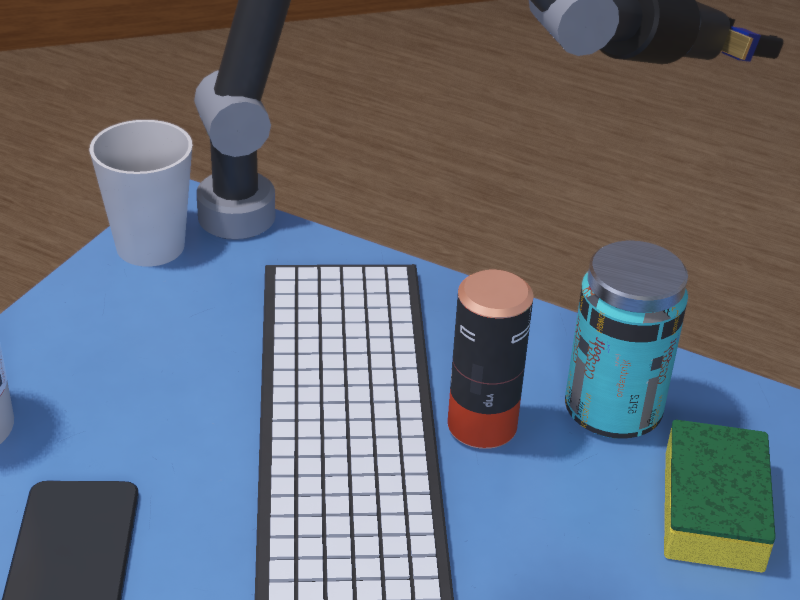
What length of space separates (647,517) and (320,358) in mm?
281

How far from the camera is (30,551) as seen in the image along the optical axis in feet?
3.02

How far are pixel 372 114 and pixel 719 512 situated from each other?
7.018 ft

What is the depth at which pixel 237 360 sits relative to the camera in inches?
43.03

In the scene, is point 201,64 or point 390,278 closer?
point 390,278

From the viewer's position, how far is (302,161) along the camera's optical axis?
9.269 feet

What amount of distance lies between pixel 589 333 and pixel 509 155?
191.4cm

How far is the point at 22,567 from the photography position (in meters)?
0.91

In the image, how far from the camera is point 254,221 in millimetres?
1210

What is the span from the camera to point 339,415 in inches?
40.26

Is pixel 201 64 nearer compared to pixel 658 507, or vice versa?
pixel 658 507

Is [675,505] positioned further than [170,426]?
No

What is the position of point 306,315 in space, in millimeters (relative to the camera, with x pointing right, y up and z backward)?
(-76, -13, -1114)

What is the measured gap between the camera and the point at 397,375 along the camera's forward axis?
3.479ft

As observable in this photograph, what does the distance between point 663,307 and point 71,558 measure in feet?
1.44

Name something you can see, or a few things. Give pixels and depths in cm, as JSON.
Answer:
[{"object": "jar", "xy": [626, 338], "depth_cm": 97.1}, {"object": "cup", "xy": [147, 195], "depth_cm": 112.9}]

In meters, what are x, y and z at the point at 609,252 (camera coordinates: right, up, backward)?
(0.152, 0.034, -0.992)

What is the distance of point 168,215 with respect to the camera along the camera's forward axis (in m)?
1.15
